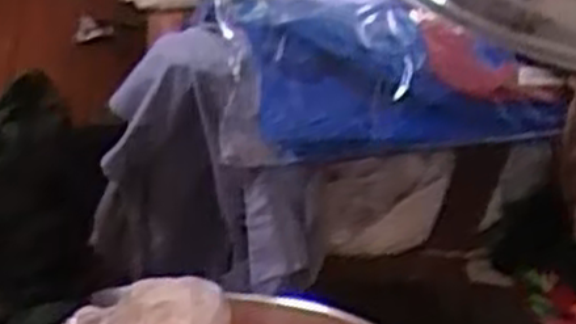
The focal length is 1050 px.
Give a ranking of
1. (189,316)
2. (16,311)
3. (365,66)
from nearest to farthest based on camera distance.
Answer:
(189,316), (365,66), (16,311)

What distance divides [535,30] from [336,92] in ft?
0.769

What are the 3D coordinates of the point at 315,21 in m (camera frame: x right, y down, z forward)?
(0.026, -0.136, 1.020)

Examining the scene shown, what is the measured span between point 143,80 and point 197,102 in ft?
0.232

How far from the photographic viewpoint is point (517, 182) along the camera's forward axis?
1.223 m

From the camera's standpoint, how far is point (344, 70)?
40.67 inches

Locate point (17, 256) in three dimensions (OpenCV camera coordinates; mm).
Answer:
(-428, 150, 1630)

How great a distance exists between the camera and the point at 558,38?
113.3cm

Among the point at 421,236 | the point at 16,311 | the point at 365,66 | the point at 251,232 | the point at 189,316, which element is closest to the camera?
the point at 189,316

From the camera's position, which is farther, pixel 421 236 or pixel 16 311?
pixel 16 311

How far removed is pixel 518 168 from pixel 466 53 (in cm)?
22.5

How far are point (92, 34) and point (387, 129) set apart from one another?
4.112 feet

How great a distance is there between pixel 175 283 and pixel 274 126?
0.661ft

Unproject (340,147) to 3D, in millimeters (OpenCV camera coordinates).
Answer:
(50, -14, 1014)

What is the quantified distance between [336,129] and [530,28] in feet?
0.836

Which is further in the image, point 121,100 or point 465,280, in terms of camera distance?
point 465,280

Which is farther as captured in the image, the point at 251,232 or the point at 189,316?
the point at 251,232

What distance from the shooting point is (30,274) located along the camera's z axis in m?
1.606

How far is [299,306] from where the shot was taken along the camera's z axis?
0.989 metres

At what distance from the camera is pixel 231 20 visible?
3.388 ft

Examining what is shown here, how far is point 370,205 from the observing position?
4.012 ft

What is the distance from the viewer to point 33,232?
1602 millimetres

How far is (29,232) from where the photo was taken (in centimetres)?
161.0
